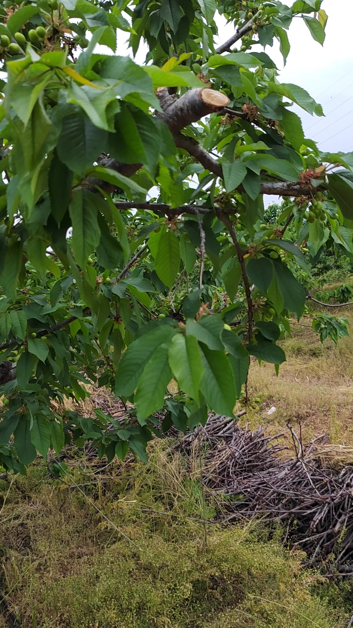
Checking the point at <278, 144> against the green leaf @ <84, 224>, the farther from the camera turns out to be the point at <278, 144>.
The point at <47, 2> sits 37 inches from the camera.
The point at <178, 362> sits 26 inches from the camera.
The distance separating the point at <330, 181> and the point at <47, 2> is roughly 24 inches.
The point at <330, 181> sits 39 inches from the camera.
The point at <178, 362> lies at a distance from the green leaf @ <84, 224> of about 10 inches.
